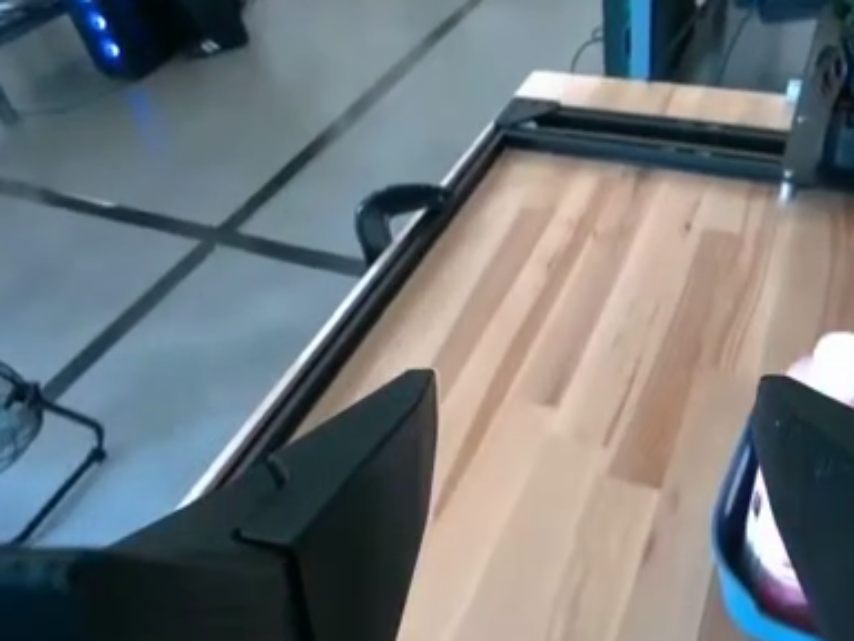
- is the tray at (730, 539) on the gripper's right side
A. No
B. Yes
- B.
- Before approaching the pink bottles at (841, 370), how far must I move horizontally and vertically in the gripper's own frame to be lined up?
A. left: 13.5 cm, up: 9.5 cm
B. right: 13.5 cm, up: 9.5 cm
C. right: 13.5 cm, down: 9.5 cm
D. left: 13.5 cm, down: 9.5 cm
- C.
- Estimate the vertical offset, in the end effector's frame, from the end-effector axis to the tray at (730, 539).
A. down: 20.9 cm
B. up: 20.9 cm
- A.
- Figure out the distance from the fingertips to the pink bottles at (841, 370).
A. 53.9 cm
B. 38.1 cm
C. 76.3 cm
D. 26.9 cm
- D.
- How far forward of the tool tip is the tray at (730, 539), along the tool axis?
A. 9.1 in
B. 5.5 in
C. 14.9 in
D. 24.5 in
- A.
